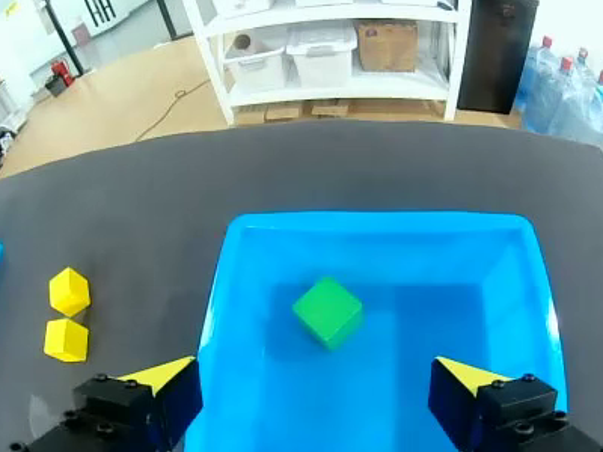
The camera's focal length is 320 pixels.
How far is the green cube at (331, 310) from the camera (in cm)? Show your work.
Actual span ≈ 3.4 cm
Edges: (309, 333), (350, 291)
Span in the image = √((350 − 309)² + (333 − 291)²) = 59 px
Distance from the camera = focal length × actual span ÷ span in the image = 320 × 3.4 ÷ 59 = 18.4 cm
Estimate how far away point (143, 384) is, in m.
0.076
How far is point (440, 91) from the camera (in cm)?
124.8
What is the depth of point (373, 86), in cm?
128.9
